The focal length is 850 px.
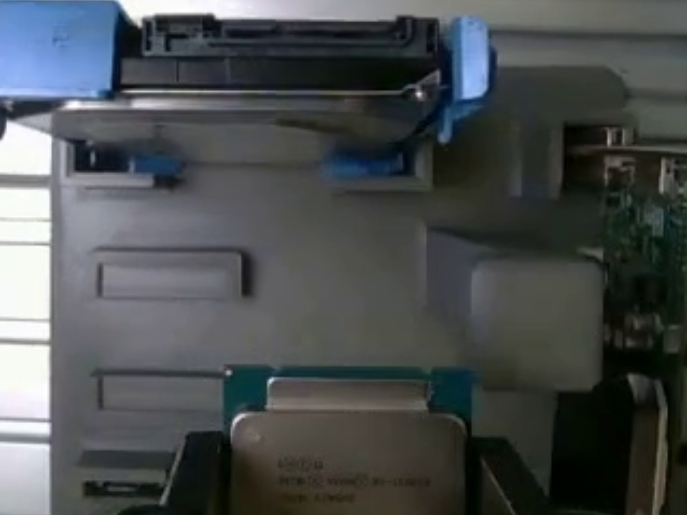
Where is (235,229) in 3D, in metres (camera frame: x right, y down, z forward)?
(-0.041, -0.011, 0.321)

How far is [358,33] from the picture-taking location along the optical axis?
17.3 centimetres

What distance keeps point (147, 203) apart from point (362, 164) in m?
0.084

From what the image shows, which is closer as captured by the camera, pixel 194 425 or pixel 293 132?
pixel 293 132

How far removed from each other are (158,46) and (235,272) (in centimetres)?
15.0

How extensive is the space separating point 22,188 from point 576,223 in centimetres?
21.1

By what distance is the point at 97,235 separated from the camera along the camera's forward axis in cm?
31.9

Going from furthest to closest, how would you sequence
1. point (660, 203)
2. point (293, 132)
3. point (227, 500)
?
point (660, 203)
point (293, 132)
point (227, 500)

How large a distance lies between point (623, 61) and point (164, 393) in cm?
21.6

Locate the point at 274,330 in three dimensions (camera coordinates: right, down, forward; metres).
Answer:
(-0.027, 0.028, 0.324)

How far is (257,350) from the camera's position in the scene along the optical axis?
0.324m

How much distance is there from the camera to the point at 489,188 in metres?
0.323

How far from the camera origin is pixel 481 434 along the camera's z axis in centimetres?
32.6

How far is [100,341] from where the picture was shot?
0.321 meters

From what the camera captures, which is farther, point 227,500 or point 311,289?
point 311,289

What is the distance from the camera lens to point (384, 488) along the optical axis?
137mm

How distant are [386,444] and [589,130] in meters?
0.178

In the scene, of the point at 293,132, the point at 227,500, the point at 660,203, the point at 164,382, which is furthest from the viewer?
the point at 164,382

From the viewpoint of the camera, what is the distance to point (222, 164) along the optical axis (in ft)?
1.046

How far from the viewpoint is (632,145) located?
258mm

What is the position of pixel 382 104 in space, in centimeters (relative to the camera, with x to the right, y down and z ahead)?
(0.8, -3.2, 18.0)

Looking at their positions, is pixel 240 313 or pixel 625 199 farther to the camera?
pixel 240 313

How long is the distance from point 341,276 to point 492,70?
0.167 m
